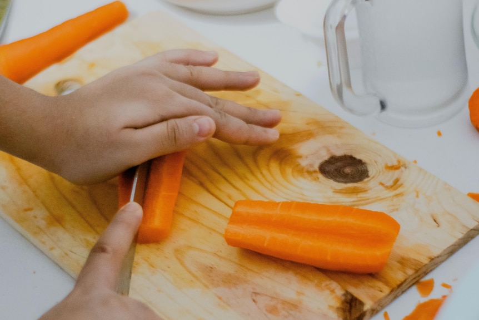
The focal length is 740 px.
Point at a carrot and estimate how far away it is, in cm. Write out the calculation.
Pixel: (314, 233)
Opposite edges: (228, 223), (393, 243)
Size in the image = sqrt((393 - 228)^2 + (243 - 223)^2) = 166 px
True size: about 10.0 cm
Distance from the camera = focal length * true size / size in the image = 740 * 10.0 / 166 = 44.6 cm
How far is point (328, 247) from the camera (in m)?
0.439
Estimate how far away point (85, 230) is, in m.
0.488
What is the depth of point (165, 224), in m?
0.474
